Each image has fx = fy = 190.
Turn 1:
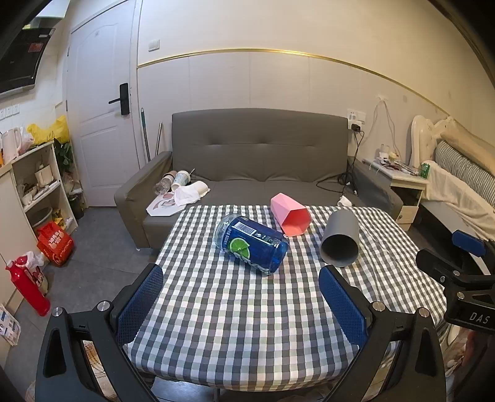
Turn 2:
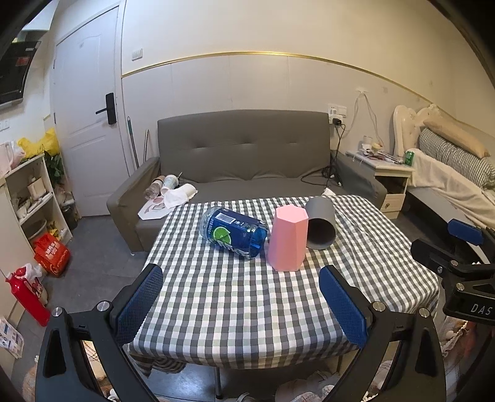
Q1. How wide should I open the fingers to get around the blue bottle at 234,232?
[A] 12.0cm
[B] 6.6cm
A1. [B] 6.6cm

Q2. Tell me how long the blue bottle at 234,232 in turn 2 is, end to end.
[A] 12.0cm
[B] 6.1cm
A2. [A] 12.0cm

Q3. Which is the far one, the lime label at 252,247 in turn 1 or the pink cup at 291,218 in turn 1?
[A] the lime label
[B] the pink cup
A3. [B] the pink cup

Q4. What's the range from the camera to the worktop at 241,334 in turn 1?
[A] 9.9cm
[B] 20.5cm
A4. [B] 20.5cm

